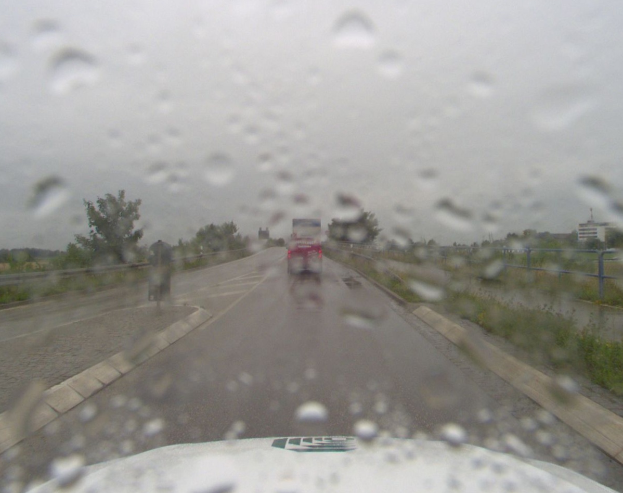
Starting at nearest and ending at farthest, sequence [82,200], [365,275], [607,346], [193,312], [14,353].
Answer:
[607,346] → [14,353] → [193,312] → [365,275] → [82,200]

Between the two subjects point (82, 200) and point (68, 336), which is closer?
point (68, 336)

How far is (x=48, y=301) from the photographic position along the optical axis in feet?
53.5

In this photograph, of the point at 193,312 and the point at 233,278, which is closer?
the point at 193,312

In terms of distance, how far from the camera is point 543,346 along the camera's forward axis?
6.38 metres

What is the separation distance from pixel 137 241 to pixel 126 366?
2620 centimetres

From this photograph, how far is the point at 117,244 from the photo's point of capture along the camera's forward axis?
101 ft

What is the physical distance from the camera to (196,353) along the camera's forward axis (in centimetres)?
755

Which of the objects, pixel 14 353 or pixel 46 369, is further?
pixel 14 353

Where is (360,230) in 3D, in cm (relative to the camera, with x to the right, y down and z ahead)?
(725, -228, 7407)

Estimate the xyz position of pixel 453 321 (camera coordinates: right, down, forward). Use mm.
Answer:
(2610, 1355, 9287)

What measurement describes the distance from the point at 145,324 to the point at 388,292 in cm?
898

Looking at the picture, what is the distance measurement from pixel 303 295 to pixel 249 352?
18.3 metres

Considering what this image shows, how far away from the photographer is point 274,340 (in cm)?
854

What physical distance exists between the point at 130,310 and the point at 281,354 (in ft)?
17.9

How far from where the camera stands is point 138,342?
24.9 ft

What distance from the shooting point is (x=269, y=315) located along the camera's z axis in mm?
11722

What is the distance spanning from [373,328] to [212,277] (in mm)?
17793

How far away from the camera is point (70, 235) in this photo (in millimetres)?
29645

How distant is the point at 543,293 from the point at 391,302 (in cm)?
455

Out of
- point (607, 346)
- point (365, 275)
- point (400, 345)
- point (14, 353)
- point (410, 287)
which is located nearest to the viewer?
point (607, 346)

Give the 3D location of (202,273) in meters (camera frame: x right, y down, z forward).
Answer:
(-6.46, 1.56, 30.00)

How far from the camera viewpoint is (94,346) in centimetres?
704
